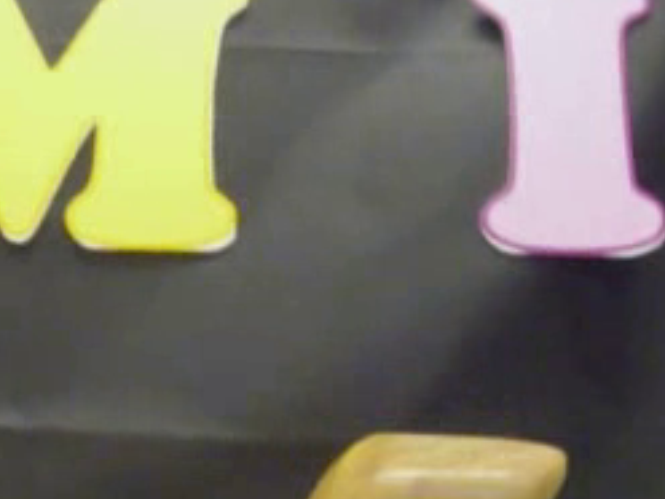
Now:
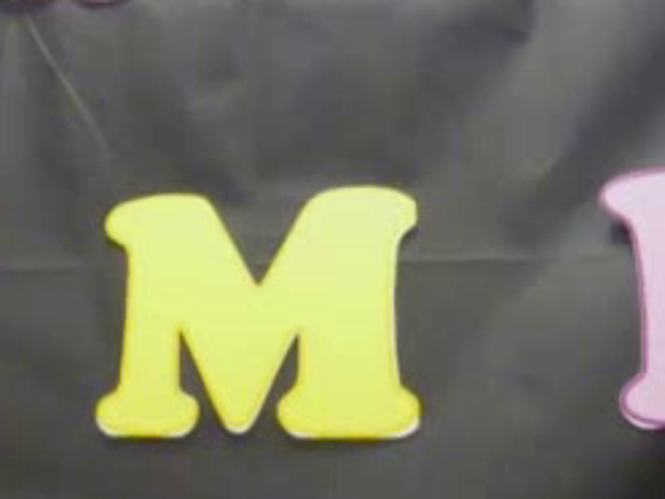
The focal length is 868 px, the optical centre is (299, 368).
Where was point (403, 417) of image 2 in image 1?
[216, 226]
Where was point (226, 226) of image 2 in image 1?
[20, 2]
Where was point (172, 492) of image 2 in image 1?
out of view
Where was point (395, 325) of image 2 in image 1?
[213, 119]
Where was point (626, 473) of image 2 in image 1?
[482, 306]
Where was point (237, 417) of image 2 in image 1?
[17, 223]
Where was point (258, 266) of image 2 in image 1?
[54, 47]
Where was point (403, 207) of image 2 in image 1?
out of view
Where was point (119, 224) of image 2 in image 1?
out of view
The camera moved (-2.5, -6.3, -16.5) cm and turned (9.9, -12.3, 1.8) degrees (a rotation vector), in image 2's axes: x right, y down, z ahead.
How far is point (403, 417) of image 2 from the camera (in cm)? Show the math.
In image 1: (216, 226)
Lens distortion: too large to triangulate
Depth ≈ 92.5 cm
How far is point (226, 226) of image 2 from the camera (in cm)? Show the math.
In image 1: (20, 2)
Lens distortion: too large to triangulate
Depth ≈ 96.1 cm
